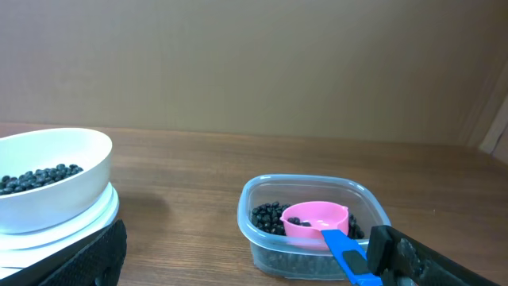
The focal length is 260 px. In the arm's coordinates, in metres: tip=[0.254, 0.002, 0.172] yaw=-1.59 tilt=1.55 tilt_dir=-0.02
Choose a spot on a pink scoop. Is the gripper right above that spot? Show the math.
Pink scoop: at (327, 214)
Where the gripper would land: below the picture
Gap right in the picture ≈ 0.100 m
Gap up in the picture ≈ 0.180 m
Picture right, in the arm's axes = (cos(yaw), sin(yaw)) = (cos(-1.59), sin(-1.59)) = (-0.019, -1.000)
Picture up, in the arm's axes = (-sin(yaw), cos(yaw)) = (1.000, -0.019)
Move = gap right × picture right + gap up × picture up = 0.100 × (-0.019, -1.000) + 0.180 × (1.000, -0.019) = (0.178, -0.103) m
Goal = tip + move = (0.254, 0.002) + (0.178, -0.103) = (0.432, -0.101) m
Distance to move = √(0.178² + (-0.103)²) = 0.206 m
Lined up (within 0.02 m)? 0.206 ≥ 0.02, so no
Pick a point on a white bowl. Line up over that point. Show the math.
White bowl: at (40, 207)
Where the gripper would land: below the picture
Gap right in the picture ≈ -0.209 m
Gap up in the picture ≈ 0.131 m
Picture right, in the arm's axes = (cos(yaw), sin(yaw)) = (cos(-1.59), sin(-1.59)) = (-0.019, -1.000)
Picture up, in the arm's axes = (-sin(yaw), cos(yaw)) = (1.000, -0.019)
Move = gap right × picture right + gap up × picture up = -0.209 × (-0.019, -1.000) + 0.131 × (1.000, -0.019) = (0.135, 0.207) m
Goal = tip + move = (0.254, 0.002) + (0.135, 0.207) = (0.389, 0.209) m
Distance to move = √(0.135² + 0.207²) = 0.247 m
Lined up before moving (within 0.02 m)? 0.247 ≥ 0.02, so no
